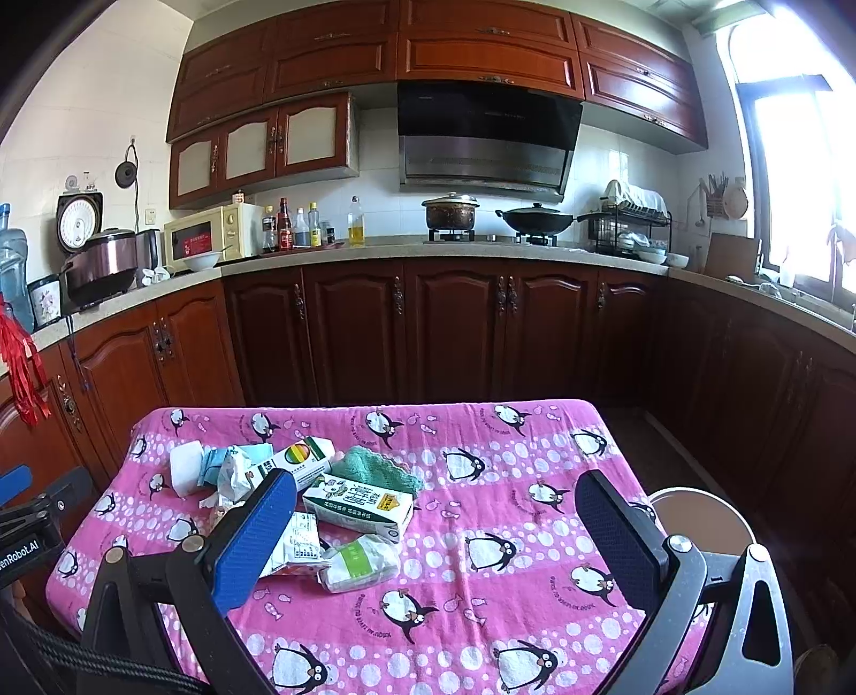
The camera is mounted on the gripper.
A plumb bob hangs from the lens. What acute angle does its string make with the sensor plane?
19°.
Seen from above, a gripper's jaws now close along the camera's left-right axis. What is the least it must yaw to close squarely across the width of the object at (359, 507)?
75°.
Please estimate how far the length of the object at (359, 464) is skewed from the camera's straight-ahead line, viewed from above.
70°.
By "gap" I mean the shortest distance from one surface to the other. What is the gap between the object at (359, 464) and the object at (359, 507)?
0.4 in.
